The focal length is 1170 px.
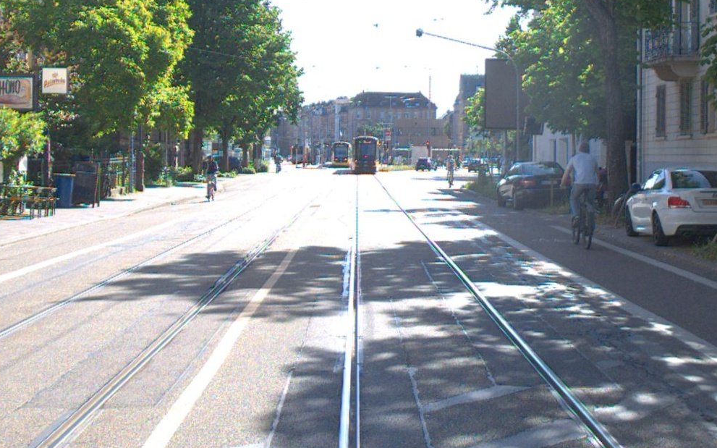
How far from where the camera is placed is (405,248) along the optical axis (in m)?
19.8

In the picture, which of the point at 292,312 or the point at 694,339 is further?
the point at 292,312

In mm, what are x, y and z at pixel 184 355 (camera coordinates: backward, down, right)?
(-9164, 970, -1345)

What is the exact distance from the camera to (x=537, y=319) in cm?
1130

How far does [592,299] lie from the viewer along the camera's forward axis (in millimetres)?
12868

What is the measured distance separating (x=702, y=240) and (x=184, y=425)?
54.7ft

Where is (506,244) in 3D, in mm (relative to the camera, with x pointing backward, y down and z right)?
(-20850, 346, 2636)

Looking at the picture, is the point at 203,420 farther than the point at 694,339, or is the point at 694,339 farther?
the point at 694,339

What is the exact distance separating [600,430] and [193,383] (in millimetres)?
2792

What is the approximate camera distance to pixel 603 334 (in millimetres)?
10298

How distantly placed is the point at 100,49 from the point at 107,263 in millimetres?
25021

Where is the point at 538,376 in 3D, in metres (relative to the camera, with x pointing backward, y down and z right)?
(-8.31, 1.03, 1.27)

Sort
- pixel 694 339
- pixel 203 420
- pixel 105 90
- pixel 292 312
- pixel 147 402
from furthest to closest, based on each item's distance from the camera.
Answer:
pixel 105 90 > pixel 292 312 > pixel 694 339 > pixel 147 402 > pixel 203 420

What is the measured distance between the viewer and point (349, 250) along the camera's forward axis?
64.5ft

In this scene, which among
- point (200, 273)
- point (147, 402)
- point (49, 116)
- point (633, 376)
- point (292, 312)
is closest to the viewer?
point (147, 402)

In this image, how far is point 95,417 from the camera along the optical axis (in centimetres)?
709

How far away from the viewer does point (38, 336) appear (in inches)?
396

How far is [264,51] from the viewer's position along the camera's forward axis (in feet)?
241

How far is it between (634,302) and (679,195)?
322 inches

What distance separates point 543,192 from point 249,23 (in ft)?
119

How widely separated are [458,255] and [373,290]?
5.20 m

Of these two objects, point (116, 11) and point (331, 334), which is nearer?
point (331, 334)

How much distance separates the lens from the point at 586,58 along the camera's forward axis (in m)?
33.0
